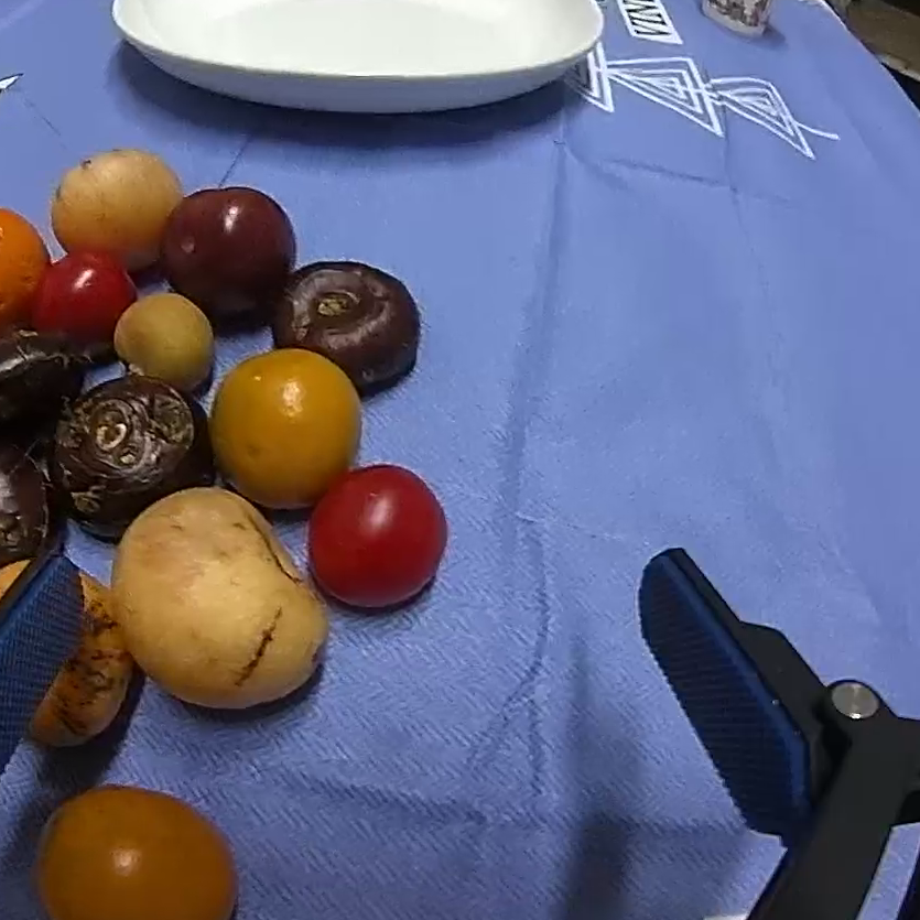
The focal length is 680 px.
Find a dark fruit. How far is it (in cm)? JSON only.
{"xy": [225, 240], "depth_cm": 18.9}
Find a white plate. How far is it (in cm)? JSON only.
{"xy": [304, 17], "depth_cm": 35.3}
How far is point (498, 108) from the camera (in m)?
0.30
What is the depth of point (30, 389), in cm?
15.4
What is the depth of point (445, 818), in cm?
12.2
